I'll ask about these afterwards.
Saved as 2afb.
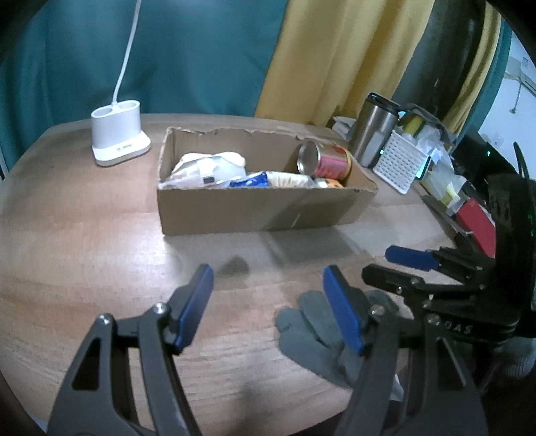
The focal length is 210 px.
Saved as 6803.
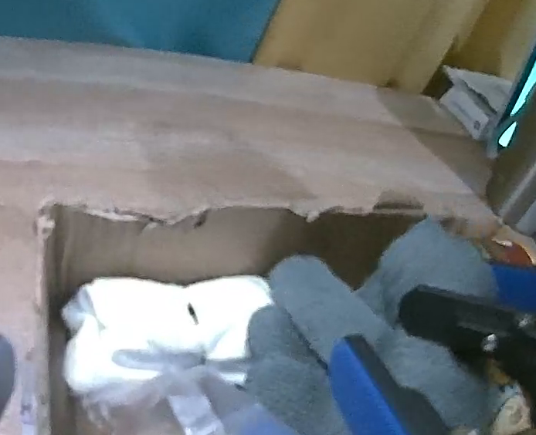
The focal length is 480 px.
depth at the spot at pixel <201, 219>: 0.181 meters.
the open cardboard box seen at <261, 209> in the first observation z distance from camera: 0.199 meters.
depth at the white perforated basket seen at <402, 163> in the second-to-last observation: 0.372 meters.
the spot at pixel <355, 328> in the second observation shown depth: 0.176 meters.
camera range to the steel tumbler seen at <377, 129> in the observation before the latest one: 0.374 meters.
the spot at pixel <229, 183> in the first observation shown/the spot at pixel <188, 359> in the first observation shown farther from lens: The spot at pixel <229, 183> in the first observation shown.
